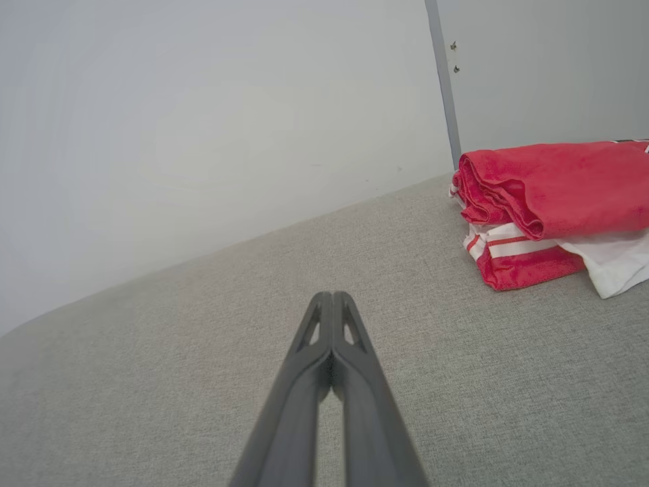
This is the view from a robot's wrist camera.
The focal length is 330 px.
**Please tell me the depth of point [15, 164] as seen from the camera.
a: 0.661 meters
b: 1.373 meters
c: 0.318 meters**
a: 0.661 meters

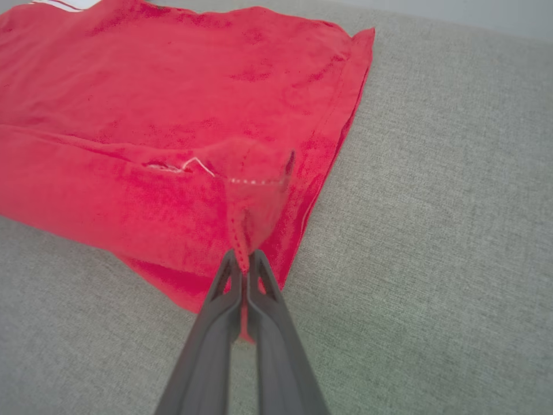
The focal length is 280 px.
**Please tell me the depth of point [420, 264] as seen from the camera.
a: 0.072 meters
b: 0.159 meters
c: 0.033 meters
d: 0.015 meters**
b: 0.159 meters

